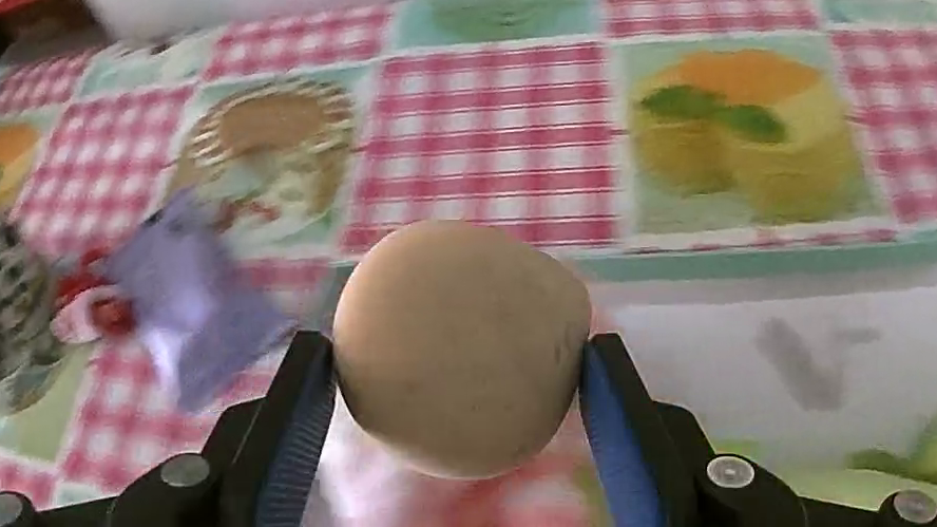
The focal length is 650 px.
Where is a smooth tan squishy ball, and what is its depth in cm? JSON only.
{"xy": [458, 330], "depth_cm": 11.0}
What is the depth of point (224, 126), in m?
0.355
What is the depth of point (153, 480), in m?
0.072
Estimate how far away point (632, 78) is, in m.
0.309
